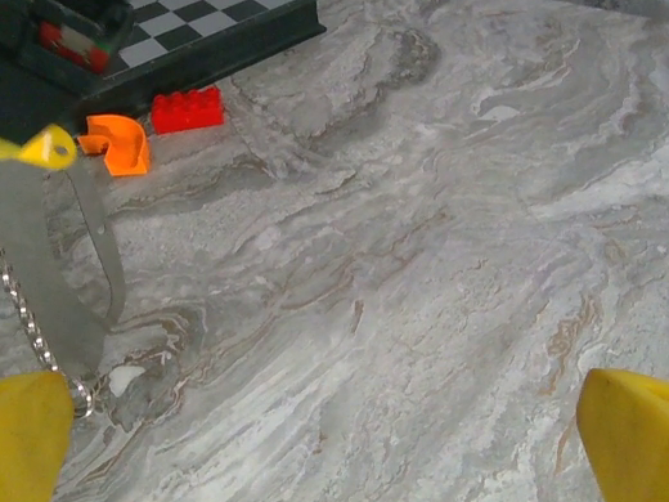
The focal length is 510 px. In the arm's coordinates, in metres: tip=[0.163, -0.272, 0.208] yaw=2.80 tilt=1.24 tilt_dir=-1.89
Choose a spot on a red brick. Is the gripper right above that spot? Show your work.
Red brick: at (187, 111)
Spot straight below the gripper: below the picture
Gap right in the picture: about -0.136 m
Gap up in the picture: about 0.349 m
Picture right, in the arm's axes = (cos(yaw), sin(yaw)) = (cos(2.80), sin(2.80)) = (-0.942, 0.335)
Picture up, in the arm's axes = (-sin(yaw), cos(yaw)) = (-0.335, -0.942)
Move = gap right * picture right + gap up * picture up = -0.136 * (-0.942, 0.335) + 0.349 * (-0.335, -0.942) = (0.011, -0.374) m
New position = tip + move = (0.163, -0.272) + (0.011, -0.374) = (0.174, -0.646) m
Length of the move = sqrt(0.011^2 + (-0.374)^2) = 0.374 m
Lined up (within 0.02 m)? 0.374 >= 0.02, so no
